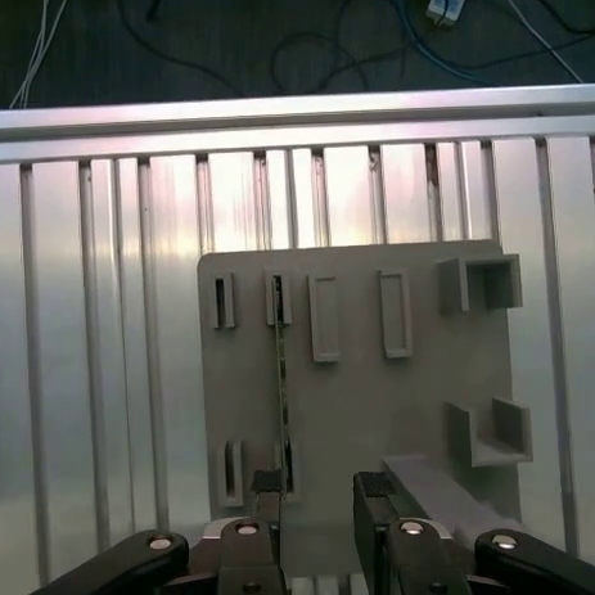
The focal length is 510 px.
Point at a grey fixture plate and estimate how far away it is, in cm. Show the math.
Position in the image: (396, 334)
Edges: (205, 417), (510, 400)
Size in the image = √((510 - 205)² + (417 - 400)²) = 305 px
Real size ≈ 20.0 cm
Distance = focal length × real size / size in the image = 510 × 20.0 / 305 = 33.4 cm
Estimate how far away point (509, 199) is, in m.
0.35
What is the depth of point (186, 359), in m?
0.34
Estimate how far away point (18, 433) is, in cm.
33.7
